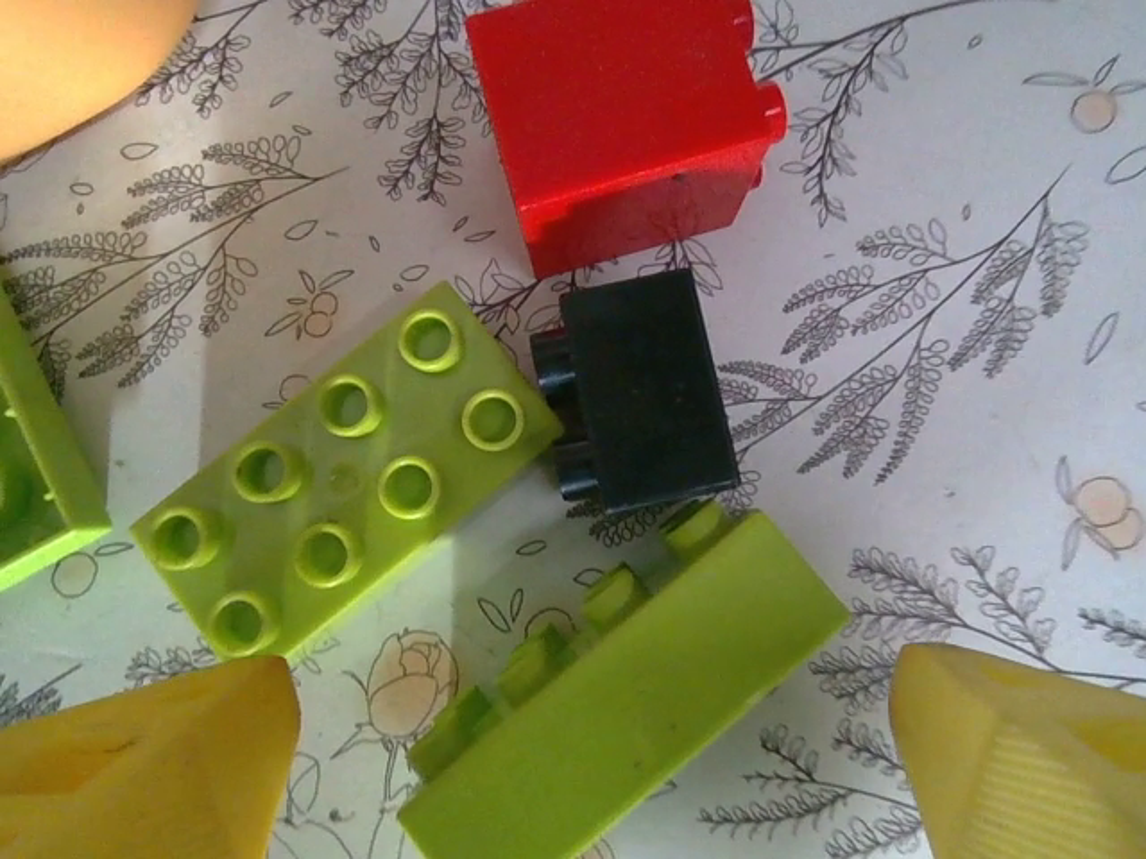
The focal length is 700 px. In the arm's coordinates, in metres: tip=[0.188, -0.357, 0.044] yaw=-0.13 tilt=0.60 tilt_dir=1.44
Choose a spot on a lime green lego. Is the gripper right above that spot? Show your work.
Lime green lego: pixel (618, 689)
Going straight down, the gripper lands at: (592, 685)
Error right in the picture ≈ 0.003 m
Error up in the picture ≈ -0.001 m
Picture right, in the arm's axes = (cos(yaw), sin(yaw)) = (cos(-0.13), sin(-0.13)) = (0.992, -0.130)
Picture up, in the arm's axes = (-sin(yaw), cos(yaw)) = (0.130, 0.992)
Move = error right × picture right + error up × picture up = 0.003 × (0.992, -0.130) + (-0.001) × (0.130, 0.992) = (0.003, -0.001) m
Goal = tip + move = (0.188, -0.357) + (0.003, -0.001) = (0.191, -0.358) m
Length of the move = √(0.003² + (-0.001)²) = 0.003 m
Lined up (within 0.02 m)? 0.003 < 0.02, so yes
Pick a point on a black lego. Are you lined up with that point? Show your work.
Black lego: pixel (636, 394)
Going straight down, the gripper lands at: (592, 685)
Error right in the picture ≈ 0.007 m
Error up in the picture ≈ 0.039 m
Picture right, in the arm's axes = (cos(yaw), sin(yaw)) = (cos(-0.13), sin(-0.13)) = (0.992, -0.130)
Picture up, in the arm's axes = (-sin(yaw), cos(yaw)) = (0.130, 0.992)
Move = error right × picture right + error up × picture up = 0.007 × (0.992, -0.130) + 0.039 × (0.130, 0.992) = (0.012, 0.038) m
Goal = tip + move = (0.188, -0.357) + (0.012, 0.038) = (0.200, -0.319) m
Length of the move = √(0.012² + 0.038²) = 0.040 m
Lined up (within 0.02 m)? 0.040 ≥ 0.02, so no
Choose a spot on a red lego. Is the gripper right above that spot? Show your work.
Red lego: pixel (627, 126)
Going straight down, the gripper lands at: (592, 685)
Error right in the picture ≈ 0.006 m
Error up in the picture ≈ 0.077 m
Picture right, in the arm's axes = (cos(yaw), sin(yaw)) = (cos(-0.13), sin(-0.13)) = (0.992, -0.130)
Picture up, in the arm's axes = (-sin(yaw), cos(yaw)) = (0.130, 0.992)
Move = error right × picture right + error up × picture up = 0.006 × (0.992, -0.130) + 0.077 × (0.130, 0.992) = (0.016, 0.076) m
Goal = tip + move = (0.188, -0.357) + (0.016, 0.076) = (0.204, -0.281) m
Length of the move = √(0.016² + 0.076²) = 0.078 m
Lined up (within 0.02 m)? 0.078 ≥ 0.02, so no
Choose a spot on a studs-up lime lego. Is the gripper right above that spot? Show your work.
Studs-up lime lego: pixel (341, 475)
Going straight down, the gripper lands at: (592, 685)
Error right in the picture ≈ -0.038 m
Error up in the picture ≈ 0.029 m
Picture right, in the arm's axes = (cos(yaw), sin(yaw)) = (cos(-0.13), sin(-0.13)) = (0.992, -0.130)
Picture up, in the arm's axes = (-sin(yaw), cos(yaw)) = (0.130, 0.992)
Move = error right × picture right + error up × picture up = -0.038 × (0.992, -0.130) + 0.029 × (0.130, 0.992) = (-0.034, 0.034) m
Goal = tip + move = (0.188, -0.357) + (-0.034, 0.034) = (0.154, -0.323) m
Length of the move = √((-0.034)² + 0.034²) = 0.048 m
Lined up (within 0.02 m)? 0.048 ≥ 0.02, so no
